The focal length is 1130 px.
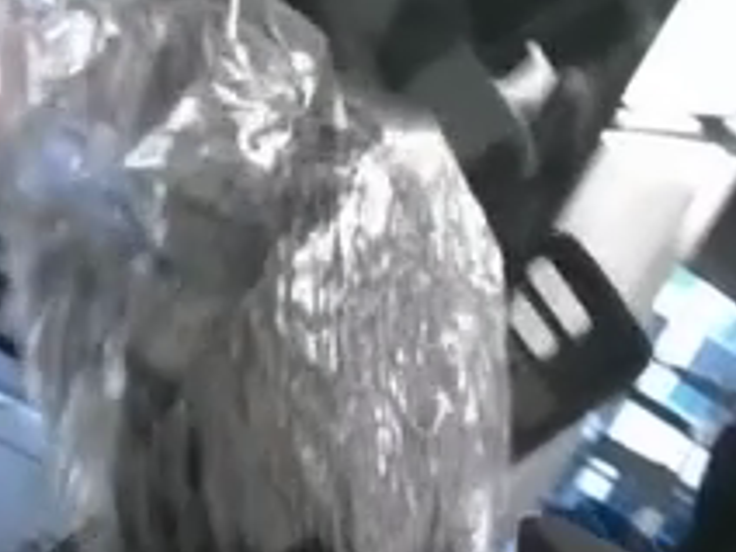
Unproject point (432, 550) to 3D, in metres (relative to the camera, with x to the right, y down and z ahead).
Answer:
(0.006, 0.027, 0.111)

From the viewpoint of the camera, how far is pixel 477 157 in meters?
0.218

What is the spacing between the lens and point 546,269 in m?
0.250

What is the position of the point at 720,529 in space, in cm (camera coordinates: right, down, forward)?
(20.7, 15.2, 68.2)

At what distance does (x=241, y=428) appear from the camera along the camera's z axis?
0.327 ft

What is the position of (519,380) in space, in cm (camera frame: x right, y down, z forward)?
(3.3, 2.4, 25.3)

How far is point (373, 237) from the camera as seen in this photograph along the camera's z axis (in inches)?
4.41

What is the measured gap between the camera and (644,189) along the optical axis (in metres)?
4.615

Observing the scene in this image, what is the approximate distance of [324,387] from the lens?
10.5 centimetres

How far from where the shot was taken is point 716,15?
408.5 cm

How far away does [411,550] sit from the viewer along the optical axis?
0.359 feet

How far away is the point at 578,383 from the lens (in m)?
0.252
